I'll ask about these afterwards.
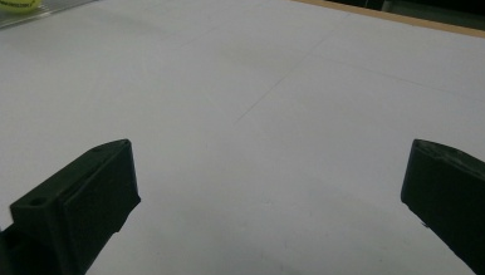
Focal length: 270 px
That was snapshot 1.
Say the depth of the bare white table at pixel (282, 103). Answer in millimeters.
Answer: ~217 millimetres
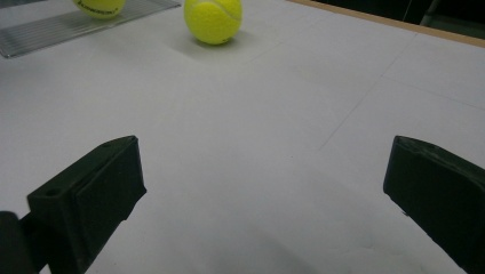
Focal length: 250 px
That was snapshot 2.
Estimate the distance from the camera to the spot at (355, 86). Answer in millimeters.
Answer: ~236 millimetres
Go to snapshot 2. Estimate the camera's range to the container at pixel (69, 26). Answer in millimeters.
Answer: ~330 millimetres
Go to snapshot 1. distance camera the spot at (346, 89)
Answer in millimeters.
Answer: ~233 millimetres
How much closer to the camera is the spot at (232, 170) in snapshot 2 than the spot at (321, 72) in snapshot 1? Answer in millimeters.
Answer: 92 millimetres
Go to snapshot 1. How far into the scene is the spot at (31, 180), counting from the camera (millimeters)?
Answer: ~159 millimetres
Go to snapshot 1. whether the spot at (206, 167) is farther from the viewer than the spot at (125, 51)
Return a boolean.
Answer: False
